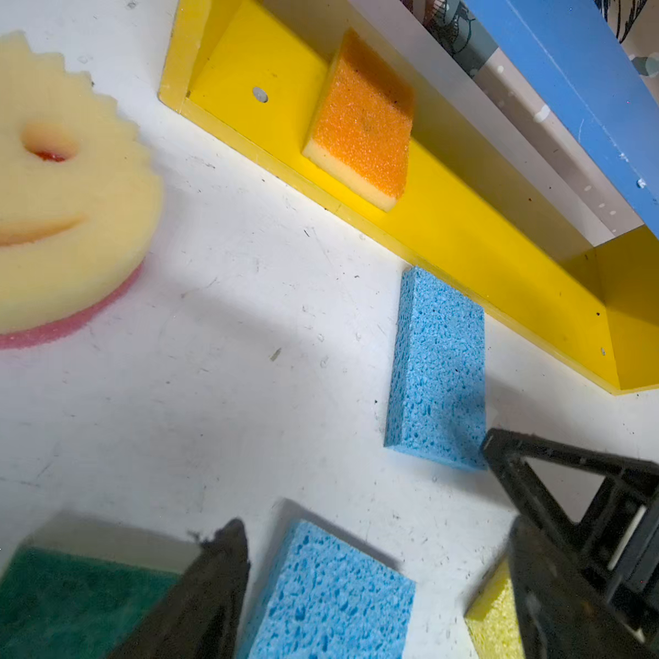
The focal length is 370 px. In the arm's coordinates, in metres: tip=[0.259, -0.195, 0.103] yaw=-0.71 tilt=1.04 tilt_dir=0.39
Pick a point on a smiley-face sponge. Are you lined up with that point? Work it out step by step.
Smiley-face sponge: at (6, 188)
Going straight down, the gripper lands at: (238, 520)
Offset right in the picture: about -0.100 m
Offset up in the picture: about 0.093 m
Picture right, in the arm's axes = (cos(yaw), sin(yaw)) = (cos(-0.71), sin(-0.71)) = (0.758, -0.652)
Picture up, in the arm's axes = (-sin(yaw), cos(yaw)) = (0.652, 0.758)
Move = offset right * picture right + offset up * picture up = -0.100 * (0.758, -0.652) + 0.093 * (0.652, 0.758) = (-0.015, 0.136) m
New position = tip + move = (0.259, -0.195) + (-0.015, 0.136) = (0.244, -0.059) m
Length of the move = sqrt((-0.015)^2 + 0.136^2) = 0.137 m
Lined up (within 0.02 m)? 0.137 >= 0.02, so no
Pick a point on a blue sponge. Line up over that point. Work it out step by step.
Blue sponge: at (435, 424)
Going straight down, the gripper lands at: (238, 520)
Offset right in the picture: about 0.110 m
Offset up in the picture: about 0.047 m
Picture right, in the arm's axes = (cos(yaw), sin(yaw)) = (cos(-0.71), sin(-0.71)) = (0.758, -0.652)
Picture up, in the arm's axes = (-sin(yaw), cos(yaw)) = (0.652, 0.758)
Move = offset right * picture right + offset up * picture up = 0.110 * (0.758, -0.652) + 0.047 * (0.652, 0.758) = (0.114, -0.036) m
New position = tip + move = (0.259, -0.195) + (0.114, -0.036) = (0.373, -0.231) m
Length of the move = sqrt(0.114^2 + (-0.036)^2) = 0.120 m
Already lined up (within 0.02 m)? 0.120 >= 0.02, so no
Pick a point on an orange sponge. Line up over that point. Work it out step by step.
Orange sponge: at (362, 122)
Going straight down, the gripper lands at: (238, 520)
Offset right in the picture: about 0.039 m
Offset up in the picture: about 0.225 m
Picture right, in the arm's axes = (cos(yaw), sin(yaw)) = (cos(-0.71), sin(-0.71)) = (0.758, -0.652)
Picture up, in the arm's axes = (-sin(yaw), cos(yaw)) = (0.652, 0.758)
Move = offset right * picture right + offset up * picture up = 0.039 * (0.758, -0.652) + 0.225 * (0.652, 0.758) = (0.176, 0.145) m
New position = tip + move = (0.259, -0.195) + (0.176, 0.145) = (0.435, -0.050) m
Length of the move = sqrt(0.176^2 + 0.145^2) = 0.228 m
Already lined up (within 0.02 m)? 0.228 >= 0.02, so no
